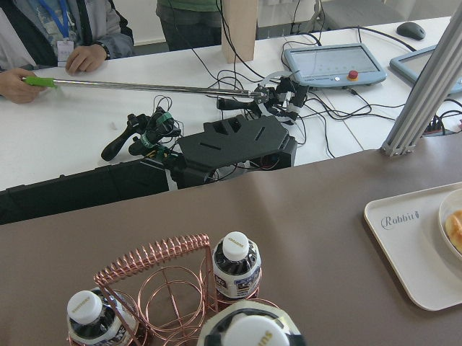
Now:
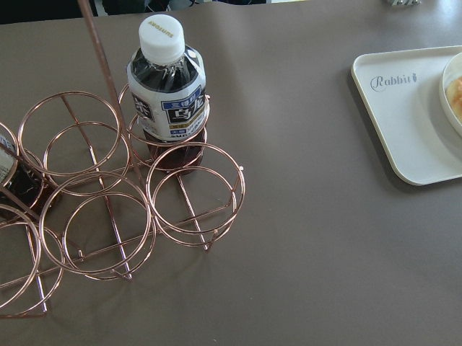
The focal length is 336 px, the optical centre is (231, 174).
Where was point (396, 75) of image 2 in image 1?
[401, 214]
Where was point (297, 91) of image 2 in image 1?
[323, 236]
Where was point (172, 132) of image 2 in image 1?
[238, 293]
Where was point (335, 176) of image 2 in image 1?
[362, 307]
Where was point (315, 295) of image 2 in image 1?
out of view
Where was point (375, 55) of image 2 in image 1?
[381, 201]
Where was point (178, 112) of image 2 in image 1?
[244, 284]
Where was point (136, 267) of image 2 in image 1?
out of view
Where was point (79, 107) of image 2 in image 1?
[163, 263]
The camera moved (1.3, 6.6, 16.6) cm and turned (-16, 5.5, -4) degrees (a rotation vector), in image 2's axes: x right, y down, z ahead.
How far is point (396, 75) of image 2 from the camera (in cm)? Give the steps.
Match in image 1: (401, 214)
Lens distortion: small
Without the rotation = (401, 214) rotated by (16, -5.5, 4) degrees = (363, 130)
Disparity in y = 130 − 75 = 55 px
Pixels from centre = 130 − 174 = -44 px
Depth = (focal length × move down − pixels from centre × move ahead) / disparity = (336 × 6.6 − (-44) × 16.6) / 55 = (2217.6 − (-730.4)) / 55 = 2948 / 55 = 53.6 cm
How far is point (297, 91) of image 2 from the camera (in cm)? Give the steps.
Match in image 1: (323, 236)
Lens distortion: small
Without the rotation = (323, 236) rotated by (16, -5.5, 4) degrees = (287, 146)
Disparity in y = 146 − 91 = 55 px
Pixels from centre = 146 − 174 = -28 px
Depth = (focal length × move down − pixels from centre × move ahead) / disparity = (336 × 6.6 − (-28) × 16.6) / 55 = (2217.6 − (-464.8)) / 55 = 2682.4 / 55 = 48.8 cm
